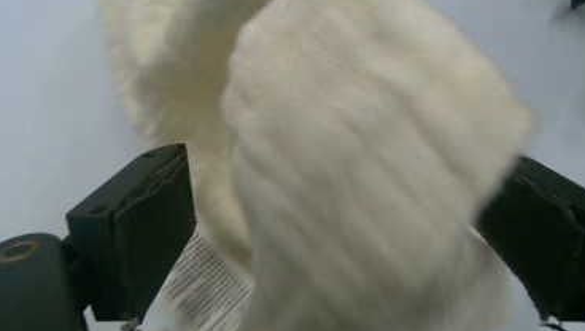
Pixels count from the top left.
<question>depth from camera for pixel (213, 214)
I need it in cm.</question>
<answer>13.7 cm or so.</answer>
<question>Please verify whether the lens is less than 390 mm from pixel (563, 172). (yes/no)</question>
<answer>yes</answer>
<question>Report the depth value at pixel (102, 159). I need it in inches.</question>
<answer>I'd say 6.0 in.</answer>
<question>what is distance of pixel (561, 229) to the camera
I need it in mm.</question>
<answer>Pixel (561, 229) sits about 69 mm away.</answer>
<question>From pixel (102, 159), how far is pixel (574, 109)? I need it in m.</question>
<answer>Close to 0.239 m.</answer>
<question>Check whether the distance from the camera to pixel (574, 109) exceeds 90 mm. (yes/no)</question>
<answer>yes</answer>
